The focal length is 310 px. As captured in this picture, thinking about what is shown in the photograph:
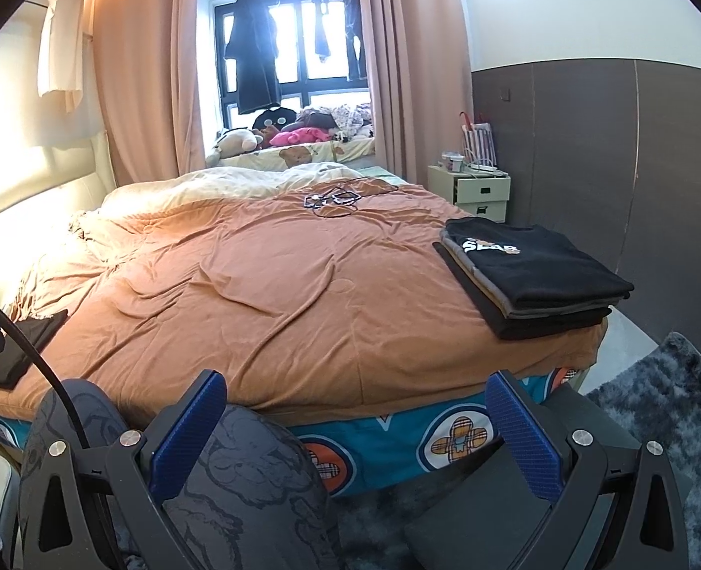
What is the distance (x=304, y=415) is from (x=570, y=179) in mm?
1689

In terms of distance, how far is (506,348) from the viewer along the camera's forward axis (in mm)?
403

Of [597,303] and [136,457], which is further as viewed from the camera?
[597,303]

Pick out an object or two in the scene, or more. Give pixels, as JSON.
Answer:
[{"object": "white nightstand", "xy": [475, 190]}, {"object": "grey shaggy rug", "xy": [685, 426]}]

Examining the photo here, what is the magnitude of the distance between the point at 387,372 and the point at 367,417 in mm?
79

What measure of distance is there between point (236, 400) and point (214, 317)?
157 mm

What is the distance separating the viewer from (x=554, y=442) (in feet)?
0.24

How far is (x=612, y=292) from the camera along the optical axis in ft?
1.22

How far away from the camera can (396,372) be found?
37.9 centimetres

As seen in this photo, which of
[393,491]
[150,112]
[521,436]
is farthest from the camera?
[150,112]

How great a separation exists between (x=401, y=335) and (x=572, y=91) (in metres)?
1.63

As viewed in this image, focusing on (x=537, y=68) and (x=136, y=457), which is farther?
(x=537, y=68)

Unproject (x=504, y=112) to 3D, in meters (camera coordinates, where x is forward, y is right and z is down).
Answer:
(1.570, 0.936, -1.058)

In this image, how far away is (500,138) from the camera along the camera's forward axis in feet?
5.51

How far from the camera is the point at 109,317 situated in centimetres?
47.1

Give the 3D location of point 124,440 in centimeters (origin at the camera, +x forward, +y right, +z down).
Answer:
(6.8, -6.8, 4.6)

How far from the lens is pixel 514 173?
1668 millimetres

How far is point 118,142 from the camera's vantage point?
107.4 centimetres
